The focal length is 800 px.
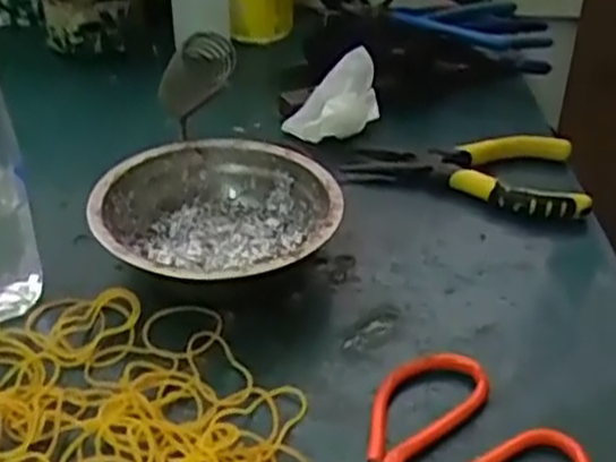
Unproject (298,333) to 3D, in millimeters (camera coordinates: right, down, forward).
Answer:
(-5, 50, 391)

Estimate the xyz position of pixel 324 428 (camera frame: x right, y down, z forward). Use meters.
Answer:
(0.007, 0.085, 0.344)

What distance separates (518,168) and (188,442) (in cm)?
25.5

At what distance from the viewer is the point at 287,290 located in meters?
0.412

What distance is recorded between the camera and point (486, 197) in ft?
1.560

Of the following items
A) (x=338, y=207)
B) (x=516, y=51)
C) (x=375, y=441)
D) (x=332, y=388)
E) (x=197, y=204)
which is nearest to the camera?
(x=375, y=441)

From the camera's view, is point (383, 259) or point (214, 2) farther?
point (214, 2)

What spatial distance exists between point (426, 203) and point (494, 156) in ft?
0.184

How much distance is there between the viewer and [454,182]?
0.473 metres

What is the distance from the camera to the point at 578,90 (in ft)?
2.231

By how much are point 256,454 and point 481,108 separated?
1.054ft

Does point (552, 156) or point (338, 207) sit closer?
point (338, 207)

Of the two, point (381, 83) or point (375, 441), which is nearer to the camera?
point (375, 441)

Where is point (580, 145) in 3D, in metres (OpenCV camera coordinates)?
(0.275, -0.086, 0.796)

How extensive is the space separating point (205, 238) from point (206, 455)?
0.442 feet

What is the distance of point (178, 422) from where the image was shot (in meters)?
0.345

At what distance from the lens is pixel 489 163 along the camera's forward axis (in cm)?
49.1

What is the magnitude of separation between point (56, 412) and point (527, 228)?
0.270m

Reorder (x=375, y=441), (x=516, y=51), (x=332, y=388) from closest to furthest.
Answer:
(x=375, y=441) → (x=332, y=388) → (x=516, y=51)

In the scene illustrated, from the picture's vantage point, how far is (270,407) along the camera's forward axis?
13.96 inches

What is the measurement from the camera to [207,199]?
1.496ft

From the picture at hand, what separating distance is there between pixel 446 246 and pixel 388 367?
0.099m

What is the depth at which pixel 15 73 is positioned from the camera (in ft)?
2.015
